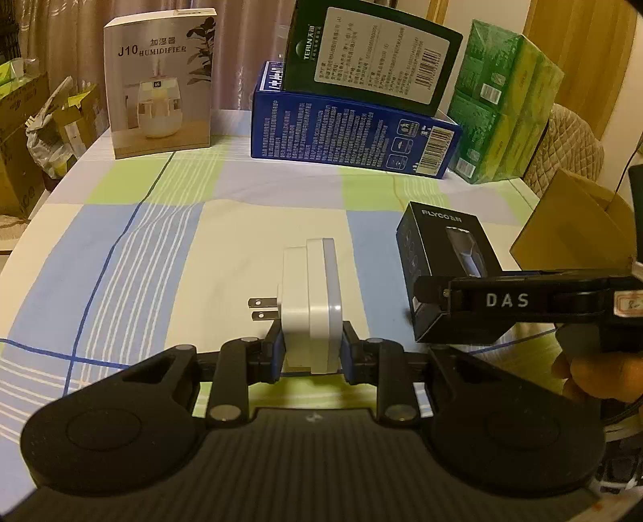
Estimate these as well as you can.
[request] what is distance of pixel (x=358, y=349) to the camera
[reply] ~104mm.
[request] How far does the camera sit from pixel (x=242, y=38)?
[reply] ~984mm.
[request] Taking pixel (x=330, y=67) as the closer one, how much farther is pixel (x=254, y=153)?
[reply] ~67mm.
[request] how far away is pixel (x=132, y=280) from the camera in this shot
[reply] ~206mm.
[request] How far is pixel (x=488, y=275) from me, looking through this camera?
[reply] ~208mm.
